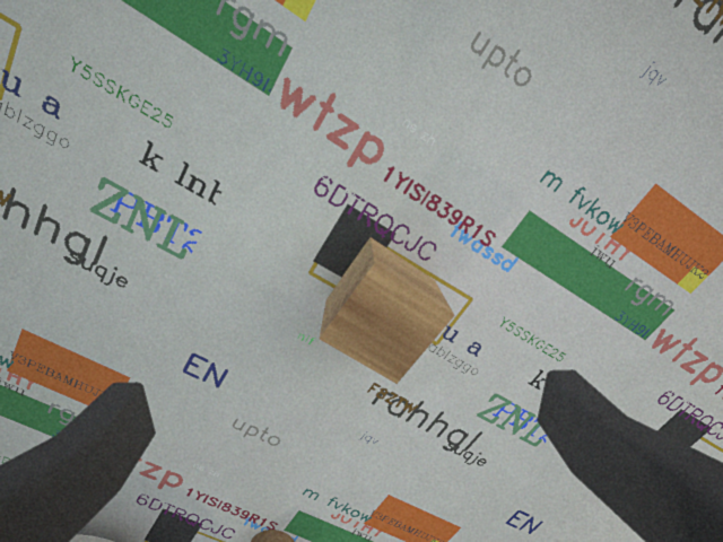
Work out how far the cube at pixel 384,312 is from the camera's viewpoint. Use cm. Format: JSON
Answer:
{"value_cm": 14.2}
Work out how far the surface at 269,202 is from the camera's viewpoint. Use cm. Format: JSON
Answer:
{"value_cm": 16.5}
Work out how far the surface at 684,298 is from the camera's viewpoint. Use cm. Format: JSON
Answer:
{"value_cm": 18.4}
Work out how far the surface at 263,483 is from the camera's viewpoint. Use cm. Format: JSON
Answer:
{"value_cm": 22.0}
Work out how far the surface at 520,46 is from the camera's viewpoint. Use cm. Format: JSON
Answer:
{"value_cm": 14.6}
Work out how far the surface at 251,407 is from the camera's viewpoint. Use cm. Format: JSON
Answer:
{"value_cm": 20.2}
